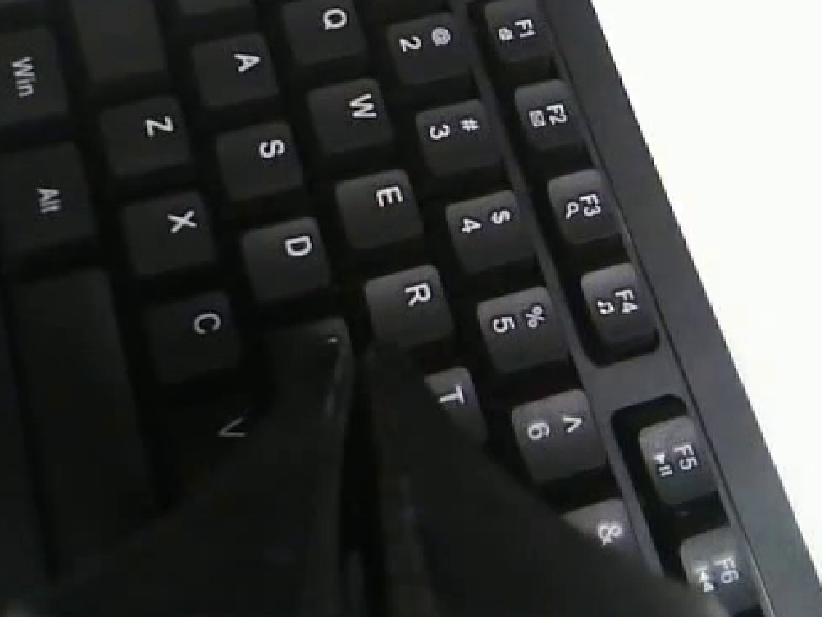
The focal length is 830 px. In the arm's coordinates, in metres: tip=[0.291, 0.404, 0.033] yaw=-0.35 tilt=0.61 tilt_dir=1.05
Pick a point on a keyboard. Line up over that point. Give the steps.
Keyboard: at (206, 117)
Where the gripper would land: (331, 442)
Gap right in the picture: about -0.024 m
Gap up in the picture: about 0.058 m
Picture right, in the arm's axes = (cos(yaw), sin(yaw)) = (cos(-0.35), sin(-0.35)) = (0.939, -0.343)
Picture up, in the arm's axes = (-sin(yaw), cos(yaw)) = (0.343, 0.939)
Move = gap right * picture right + gap up * picture up = -0.024 * (0.939, -0.343) + 0.058 * (0.343, 0.939) = (-0.003, 0.063) m
Target = tip + move = (0.291, 0.404) + (-0.003, 0.063) = (0.288, 0.467) m
Length of the move = sqrt((-0.003)^2 + 0.063^2) = 0.063 m
Already lined up (within 0.02 m)? 0.063 >= 0.02, so no
